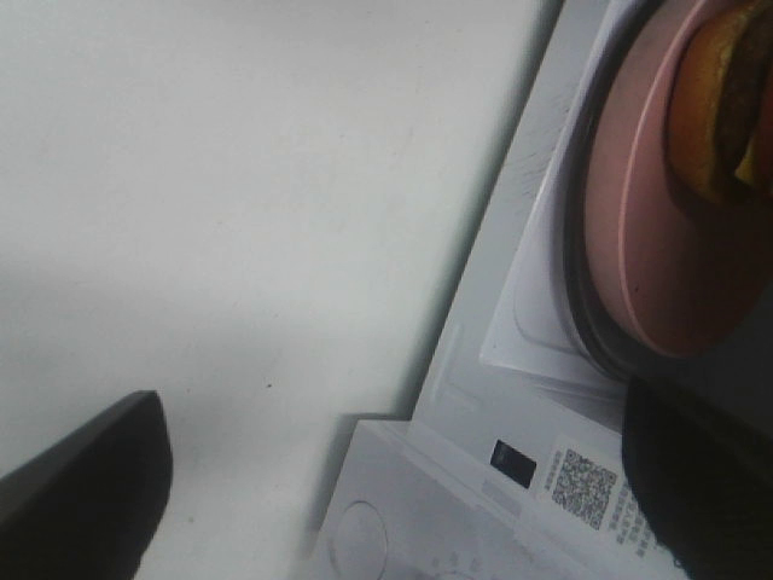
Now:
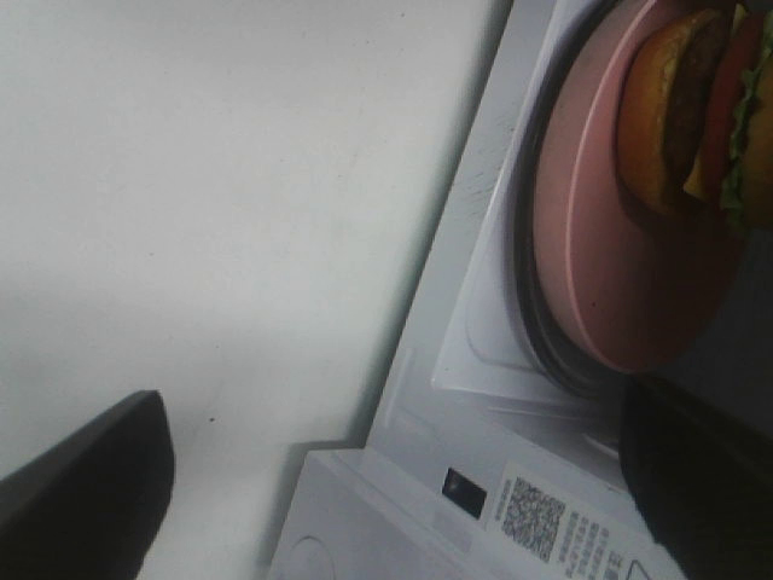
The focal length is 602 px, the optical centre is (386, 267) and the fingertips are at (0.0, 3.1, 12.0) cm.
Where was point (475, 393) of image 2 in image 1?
[522, 371]
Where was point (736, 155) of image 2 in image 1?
out of view
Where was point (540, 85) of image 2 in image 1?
[596, 67]
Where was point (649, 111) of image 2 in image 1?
[703, 96]
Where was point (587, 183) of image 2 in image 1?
[642, 164]
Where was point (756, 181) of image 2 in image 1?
out of view
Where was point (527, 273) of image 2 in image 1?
[575, 254]
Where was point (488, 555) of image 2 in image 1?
[539, 522]
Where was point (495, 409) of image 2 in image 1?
[542, 387]
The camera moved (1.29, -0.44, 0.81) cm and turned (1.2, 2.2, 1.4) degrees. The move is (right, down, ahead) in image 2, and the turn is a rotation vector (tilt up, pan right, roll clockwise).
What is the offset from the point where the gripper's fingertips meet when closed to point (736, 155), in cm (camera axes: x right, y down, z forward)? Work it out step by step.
In image 1: out of view, so can't triangulate
Estimated depth ≈ 27.3 cm
Right of the camera ≈ 15.7 cm
Down from the camera ≈ -5.0 cm
From the fingertips = (right, down, depth) - fingertips = (15.7, -5.0, 27.3) - (0.0, 3.1, 12.0) = (15.7, -8.1, 15.3) cm
If I closed now, would that point be between the fingertips? no
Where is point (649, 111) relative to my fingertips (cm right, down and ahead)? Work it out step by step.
In image 1: (703, 96)
Lens distortion: small
Without the rotation = (703, 96) rotated by (-1.2, -2.2, -1.4) degrees = (668, 105)
Shift in x = 668 - 649 = 19 px
Pixels from centre = 668 - 386 = 282 px
Depth = (focal length · move right - pixels from centre · move ahead) / shift = (602 · 1.29 - 282 · 0.81) / 19 = (776.58 - 228.42) / 19 = 548.16 / 19 = 28.9 cm
Right of the camera ≈ 12.5 cm
Down from the camera ≈ -7.4 cm
From the fingertips = (right, down, depth) - fingertips = (12.5, -7.4, 28.9) - (0.0, 3.1, 12.0) = (12.5, -10.5, 16.9) cm
If I closed now, would that point be between the fingertips? no
